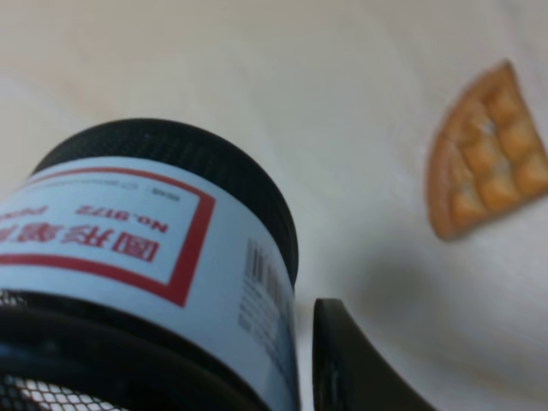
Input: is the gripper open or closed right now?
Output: Can't tell from this view
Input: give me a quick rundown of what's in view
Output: A black mesh container with a white and red paper label fills the lower left, very close to the camera. An orange-brown wedge with a waffle-like grid sits at the right on a pale, blurry surface. A dark shape, possibly part of the gripper, pokes in at the bottom edge.
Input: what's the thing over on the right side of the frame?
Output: an orange-brown waffle-like wedge
Input: What's the range from the camera to the surface at (17, 139)? Round it.
Output: 36 cm
